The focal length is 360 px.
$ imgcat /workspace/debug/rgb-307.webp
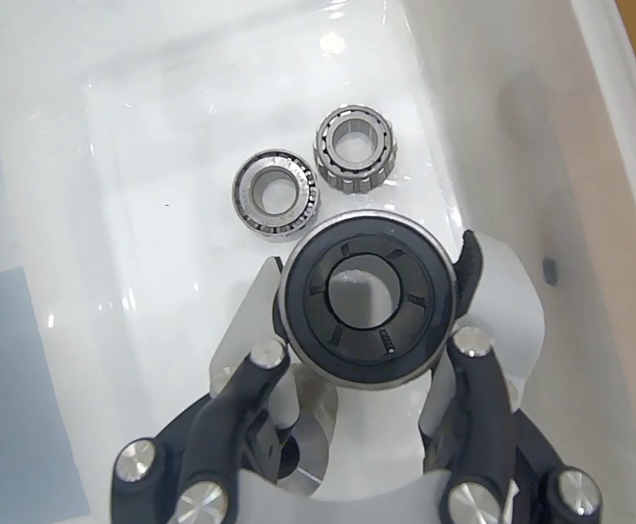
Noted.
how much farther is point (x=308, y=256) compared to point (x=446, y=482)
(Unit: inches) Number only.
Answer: 2
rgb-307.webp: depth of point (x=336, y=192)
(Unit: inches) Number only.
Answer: 7
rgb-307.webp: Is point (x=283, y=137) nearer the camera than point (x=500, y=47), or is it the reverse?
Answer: point (x=500, y=47)
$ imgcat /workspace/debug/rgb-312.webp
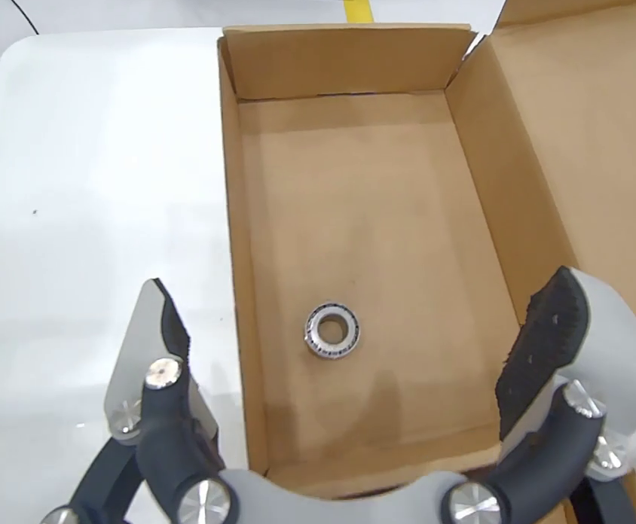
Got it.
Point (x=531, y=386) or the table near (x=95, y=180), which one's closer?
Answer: point (x=531, y=386)
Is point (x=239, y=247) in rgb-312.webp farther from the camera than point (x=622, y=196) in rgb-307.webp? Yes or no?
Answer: yes
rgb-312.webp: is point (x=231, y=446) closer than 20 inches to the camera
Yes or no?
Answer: yes
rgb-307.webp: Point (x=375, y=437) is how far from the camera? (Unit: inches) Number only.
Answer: 6
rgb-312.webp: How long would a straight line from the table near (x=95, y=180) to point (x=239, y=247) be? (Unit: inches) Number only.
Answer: 6
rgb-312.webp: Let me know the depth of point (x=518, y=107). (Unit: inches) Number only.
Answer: 10
